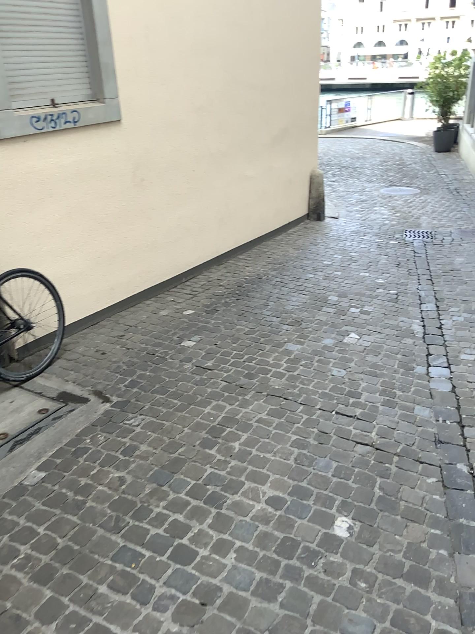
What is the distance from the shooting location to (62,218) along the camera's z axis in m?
3.58

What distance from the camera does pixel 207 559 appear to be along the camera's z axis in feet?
6.32

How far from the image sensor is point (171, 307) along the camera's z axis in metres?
4.35

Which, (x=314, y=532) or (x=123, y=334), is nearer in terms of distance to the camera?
(x=314, y=532)

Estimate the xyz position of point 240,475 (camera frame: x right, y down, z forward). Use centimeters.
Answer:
(2, 74, 237)

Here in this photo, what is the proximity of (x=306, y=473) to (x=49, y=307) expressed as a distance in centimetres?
211

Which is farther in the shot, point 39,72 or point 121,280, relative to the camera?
point 121,280

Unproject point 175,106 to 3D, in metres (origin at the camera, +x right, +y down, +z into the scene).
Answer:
(-0.52, -1.73, 4.48)

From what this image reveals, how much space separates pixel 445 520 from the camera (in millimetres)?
2119

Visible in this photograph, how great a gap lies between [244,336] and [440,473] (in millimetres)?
1739

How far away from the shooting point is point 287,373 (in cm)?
327

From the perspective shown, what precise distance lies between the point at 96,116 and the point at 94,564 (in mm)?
2919

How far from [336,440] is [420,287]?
2646mm

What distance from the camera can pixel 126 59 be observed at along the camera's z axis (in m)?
3.84

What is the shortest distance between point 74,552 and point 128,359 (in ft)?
5.32

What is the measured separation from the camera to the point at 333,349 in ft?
11.9

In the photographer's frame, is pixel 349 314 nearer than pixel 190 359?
No

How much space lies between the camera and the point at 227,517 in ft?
6.98

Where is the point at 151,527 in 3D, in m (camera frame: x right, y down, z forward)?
(-0.34, 0.86, 2.08)

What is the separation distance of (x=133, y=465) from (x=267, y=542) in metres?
0.76

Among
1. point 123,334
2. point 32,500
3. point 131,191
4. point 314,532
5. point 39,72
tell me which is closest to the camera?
point 314,532

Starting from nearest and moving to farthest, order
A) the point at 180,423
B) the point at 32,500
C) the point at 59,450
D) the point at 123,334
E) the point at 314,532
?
the point at 314,532
the point at 32,500
the point at 59,450
the point at 180,423
the point at 123,334

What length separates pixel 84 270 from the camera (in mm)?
3859
